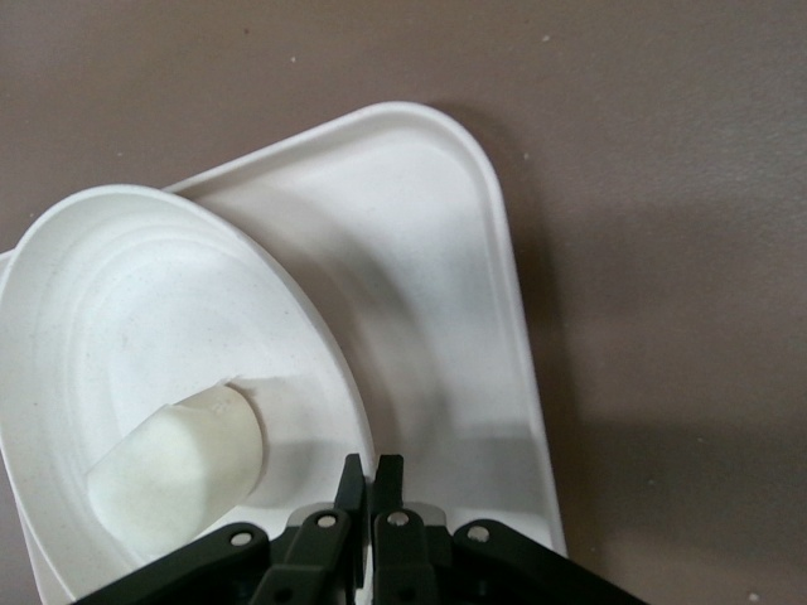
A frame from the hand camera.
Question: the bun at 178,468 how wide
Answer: 4.1 centimeters.

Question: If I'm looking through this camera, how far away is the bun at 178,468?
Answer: 15.9 centimeters.

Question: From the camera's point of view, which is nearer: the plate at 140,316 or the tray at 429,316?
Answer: The tray.

